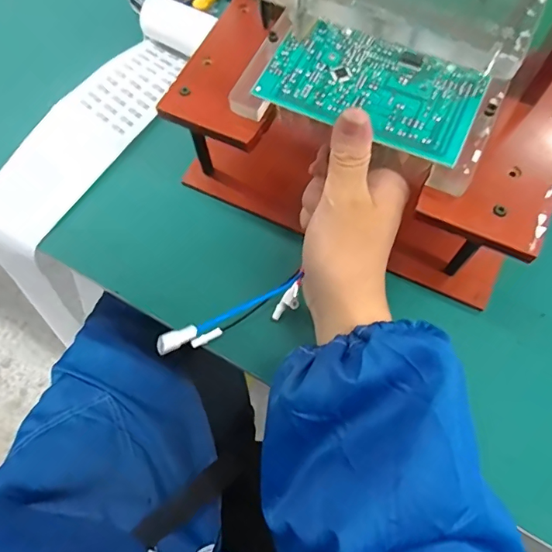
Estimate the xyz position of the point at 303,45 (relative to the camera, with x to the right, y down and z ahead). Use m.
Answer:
(0.017, -0.145, 0.295)

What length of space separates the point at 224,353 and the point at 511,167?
22.6 cm

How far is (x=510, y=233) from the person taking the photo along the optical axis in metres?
0.265

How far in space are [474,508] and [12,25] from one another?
2.494 feet

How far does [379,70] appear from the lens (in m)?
0.287

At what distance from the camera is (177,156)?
402 millimetres

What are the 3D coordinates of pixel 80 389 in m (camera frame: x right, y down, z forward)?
(-0.202, 0.117, 0.485)

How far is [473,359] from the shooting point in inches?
13.20

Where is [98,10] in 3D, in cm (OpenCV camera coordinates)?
(-26.3, -39.4, 69.5)

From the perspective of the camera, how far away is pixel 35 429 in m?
0.480

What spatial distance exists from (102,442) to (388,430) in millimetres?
327

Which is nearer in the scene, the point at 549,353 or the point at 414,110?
the point at 414,110

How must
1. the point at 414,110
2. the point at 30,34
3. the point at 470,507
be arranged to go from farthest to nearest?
the point at 30,34 → the point at 414,110 → the point at 470,507

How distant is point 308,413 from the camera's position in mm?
255

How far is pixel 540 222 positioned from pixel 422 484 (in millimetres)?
158

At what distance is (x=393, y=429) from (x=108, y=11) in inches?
28.78

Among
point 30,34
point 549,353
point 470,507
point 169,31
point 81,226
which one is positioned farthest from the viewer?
point 30,34

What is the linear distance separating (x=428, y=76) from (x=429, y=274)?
142 mm

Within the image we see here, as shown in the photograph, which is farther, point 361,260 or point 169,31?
point 169,31

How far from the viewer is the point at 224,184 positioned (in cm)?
39.9

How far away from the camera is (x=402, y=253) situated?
358 millimetres

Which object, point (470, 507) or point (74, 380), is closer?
point (470, 507)

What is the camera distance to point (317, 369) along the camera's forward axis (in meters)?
0.253
